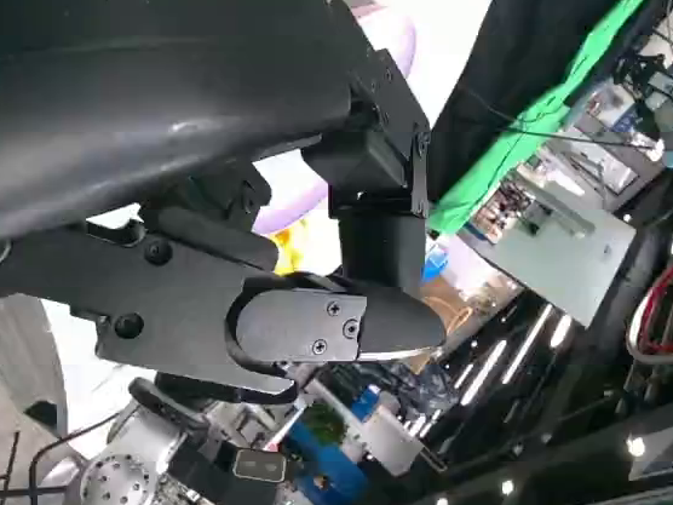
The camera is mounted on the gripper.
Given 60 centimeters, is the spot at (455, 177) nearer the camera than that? No
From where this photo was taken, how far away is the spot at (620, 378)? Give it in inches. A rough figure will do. 150 inches
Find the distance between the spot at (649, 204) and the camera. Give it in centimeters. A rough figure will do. 503 centimeters
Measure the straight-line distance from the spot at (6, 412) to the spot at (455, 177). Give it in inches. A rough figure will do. 73 inches
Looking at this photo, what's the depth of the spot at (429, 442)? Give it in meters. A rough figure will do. 5.42 meters
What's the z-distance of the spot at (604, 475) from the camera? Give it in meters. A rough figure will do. 3.06 meters
